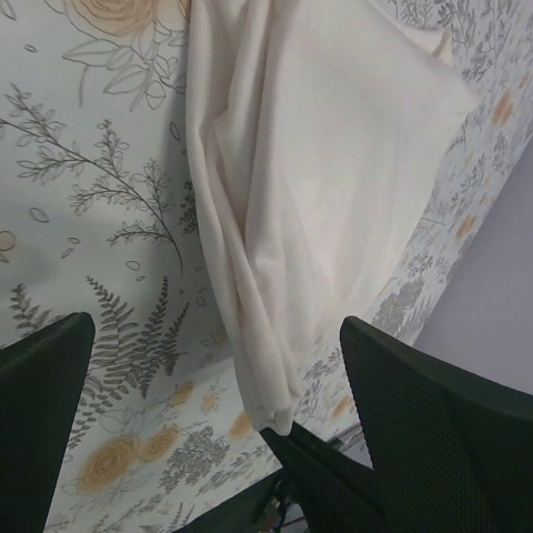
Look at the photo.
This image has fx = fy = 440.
How far left/right must the TCP travel to sit in line with the large cream-white cloth t-shirt at (314,167)? Use a full sentence.
Answer:
Measured left/right from the fingertips, the large cream-white cloth t-shirt at (314,167) sits 4.8 cm to the right.
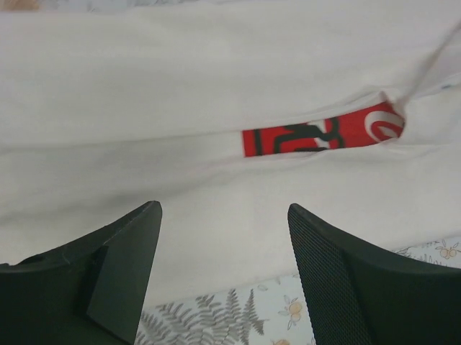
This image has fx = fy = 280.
How far left/right must the TCP travel to sit in line with the cream-white t-shirt at (216,86)? Use a full sentence.
Answer:
Measured left/right from the fingertips, the cream-white t-shirt at (216,86) sits 0.7 cm to the left.
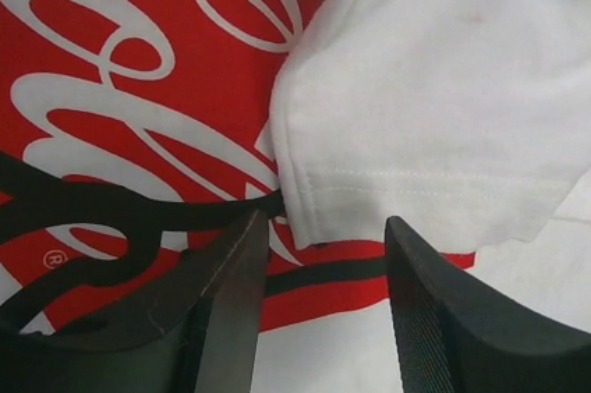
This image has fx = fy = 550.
How far left/right must the TCP travel to sit in line with the sleeve hem at (449,191)? Use a full sentence.
Answer:
Measured left/right from the fingertips, the sleeve hem at (449,191) sits 3.8 cm to the right.
